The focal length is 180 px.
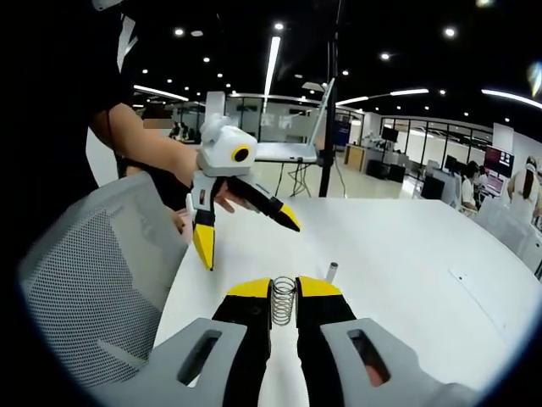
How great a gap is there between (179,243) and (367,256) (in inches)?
15.19

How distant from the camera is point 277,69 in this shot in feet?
12.95

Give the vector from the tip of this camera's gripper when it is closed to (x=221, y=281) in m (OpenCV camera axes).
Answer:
(-0.095, 0.069, 0.129)

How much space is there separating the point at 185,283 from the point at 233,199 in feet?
0.54

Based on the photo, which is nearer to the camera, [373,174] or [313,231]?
[313,231]

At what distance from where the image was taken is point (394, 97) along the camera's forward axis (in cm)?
398.0

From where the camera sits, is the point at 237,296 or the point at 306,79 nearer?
the point at 237,296

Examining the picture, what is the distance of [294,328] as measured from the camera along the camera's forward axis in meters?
0.19

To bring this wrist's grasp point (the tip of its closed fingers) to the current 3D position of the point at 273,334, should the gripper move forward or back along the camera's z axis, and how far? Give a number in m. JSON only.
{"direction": "forward", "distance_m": 0.053}

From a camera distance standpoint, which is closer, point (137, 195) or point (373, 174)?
point (137, 195)

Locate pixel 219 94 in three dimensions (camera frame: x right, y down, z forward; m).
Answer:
(-1.902, -3.422, 4.896)

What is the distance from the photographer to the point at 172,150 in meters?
0.25

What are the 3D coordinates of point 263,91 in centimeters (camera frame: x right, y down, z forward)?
(-46.6, -350.7, 503.1)

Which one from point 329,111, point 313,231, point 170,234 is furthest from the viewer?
point 329,111

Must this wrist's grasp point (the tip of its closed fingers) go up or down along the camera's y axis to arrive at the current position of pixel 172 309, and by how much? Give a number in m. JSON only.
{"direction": "down", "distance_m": 0.092}

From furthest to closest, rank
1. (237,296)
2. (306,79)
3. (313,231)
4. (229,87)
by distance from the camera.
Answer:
(229,87) → (306,79) → (313,231) → (237,296)

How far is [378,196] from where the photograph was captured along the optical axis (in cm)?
313.5

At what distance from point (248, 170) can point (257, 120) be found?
569.2cm

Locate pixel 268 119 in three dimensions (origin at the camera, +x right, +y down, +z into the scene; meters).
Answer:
(-0.297, -2.562, 5.301)

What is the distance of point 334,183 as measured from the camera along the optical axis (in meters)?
3.59

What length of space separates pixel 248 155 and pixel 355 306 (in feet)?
0.90

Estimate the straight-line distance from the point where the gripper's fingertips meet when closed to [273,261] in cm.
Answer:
19.6

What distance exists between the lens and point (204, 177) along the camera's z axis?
22.9cm

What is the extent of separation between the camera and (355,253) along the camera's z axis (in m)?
0.34

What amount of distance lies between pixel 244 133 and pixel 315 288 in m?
0.21

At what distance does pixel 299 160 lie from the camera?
1.640 ft

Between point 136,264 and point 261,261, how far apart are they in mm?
216
